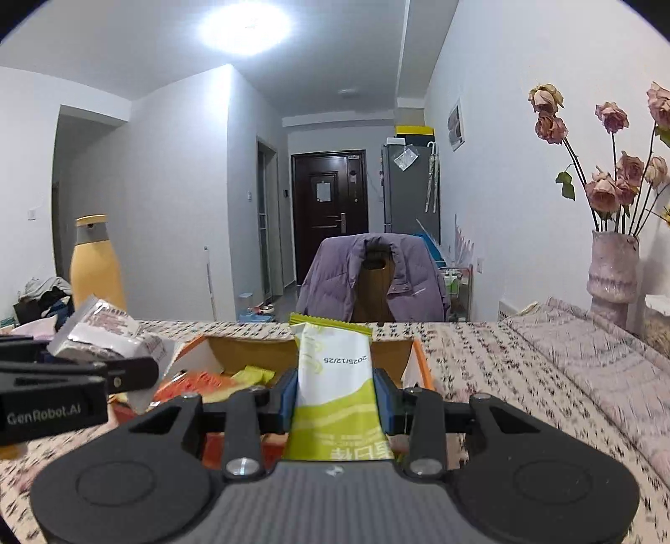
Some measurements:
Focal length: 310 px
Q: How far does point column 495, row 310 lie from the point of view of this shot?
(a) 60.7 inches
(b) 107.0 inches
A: (a)
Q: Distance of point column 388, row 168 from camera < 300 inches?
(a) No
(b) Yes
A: (b)
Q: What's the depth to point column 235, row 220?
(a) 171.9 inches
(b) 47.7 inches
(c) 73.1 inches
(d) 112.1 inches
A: (d)
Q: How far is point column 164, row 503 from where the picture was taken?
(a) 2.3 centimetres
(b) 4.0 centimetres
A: (b)
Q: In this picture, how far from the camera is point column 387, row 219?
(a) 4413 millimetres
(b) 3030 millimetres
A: (b)
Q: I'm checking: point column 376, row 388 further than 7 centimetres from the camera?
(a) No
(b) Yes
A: (b)
